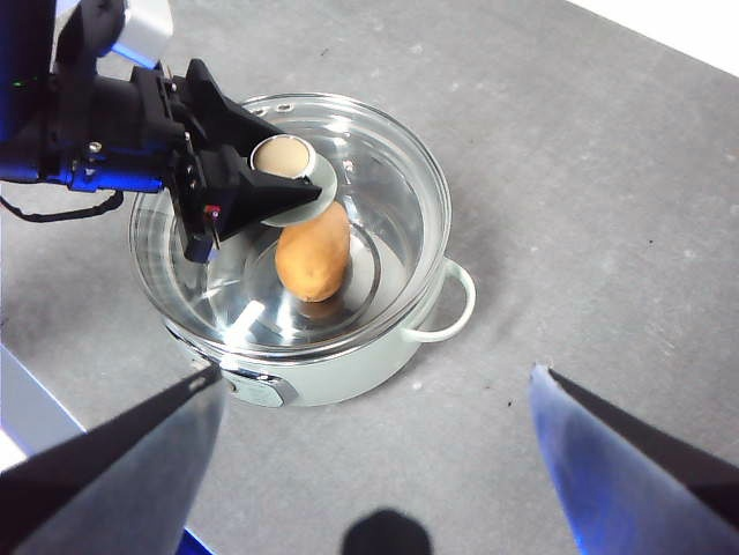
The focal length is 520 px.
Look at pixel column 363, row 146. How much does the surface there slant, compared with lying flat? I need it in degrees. 62 deg.
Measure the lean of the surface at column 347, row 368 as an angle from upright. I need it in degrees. 4 deg.
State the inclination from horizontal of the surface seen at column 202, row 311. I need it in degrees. 67 deg.
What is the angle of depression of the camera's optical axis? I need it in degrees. 64 deg.
